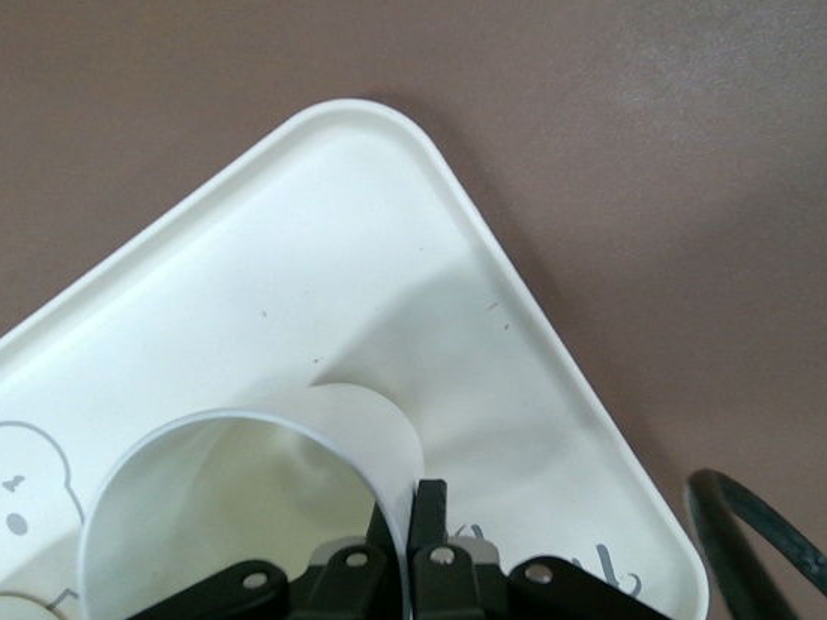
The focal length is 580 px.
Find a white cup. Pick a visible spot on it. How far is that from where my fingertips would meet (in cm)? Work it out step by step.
Where the fingertips would meet: at (412, 509), depth ≈ 16.4 cm
White cup: at (272, 479), depth ≈ 19.9 cm
Forward = object depth - fingertip depth = 19.9 - 16.4 = 3.5 cm
Right of the fingertips ≈ -5.0 cm
Down from the fingertips ≈ 0.3 cm
Straight-line distance = √(forward² + right² + down²) = √(3.5² + (-5.0)² + 0.3²) = 6.1 cm
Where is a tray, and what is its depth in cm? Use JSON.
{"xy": [335, 257], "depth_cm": 19.8}
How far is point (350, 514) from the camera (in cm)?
20.8
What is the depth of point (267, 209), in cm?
19.8
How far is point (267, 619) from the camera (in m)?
0.10
